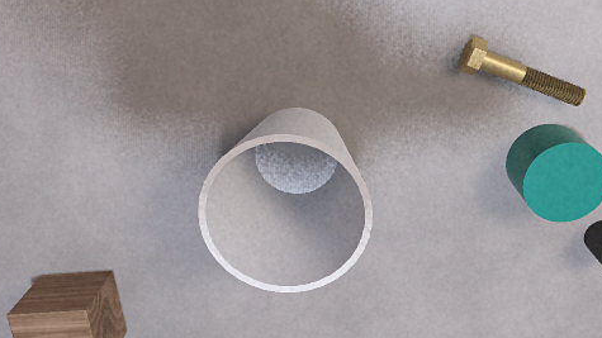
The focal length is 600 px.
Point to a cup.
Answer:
[287, 204]

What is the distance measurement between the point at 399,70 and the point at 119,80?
5.67 inches

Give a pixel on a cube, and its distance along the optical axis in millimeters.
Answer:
(70, 323), 317 millimeters

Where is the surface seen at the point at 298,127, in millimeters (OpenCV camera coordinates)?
(-1, -18, 253)

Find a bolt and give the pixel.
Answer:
[517, 72]

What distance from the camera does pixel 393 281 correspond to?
347 millimetres

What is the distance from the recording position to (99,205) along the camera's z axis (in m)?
0.339

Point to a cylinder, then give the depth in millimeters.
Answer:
(558,172), 285 millimeters

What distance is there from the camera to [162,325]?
366 millimetres

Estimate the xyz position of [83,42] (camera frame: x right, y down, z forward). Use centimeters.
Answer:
(-11.0, -6.4, 30.7)

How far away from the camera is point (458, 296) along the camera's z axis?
1.143 feet

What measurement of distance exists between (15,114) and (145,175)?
0.241 ft

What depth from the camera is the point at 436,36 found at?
296 millimetres

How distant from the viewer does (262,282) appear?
25.9 centimetres

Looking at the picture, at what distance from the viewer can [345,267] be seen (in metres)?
0.254

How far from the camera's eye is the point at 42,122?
0.323 metres
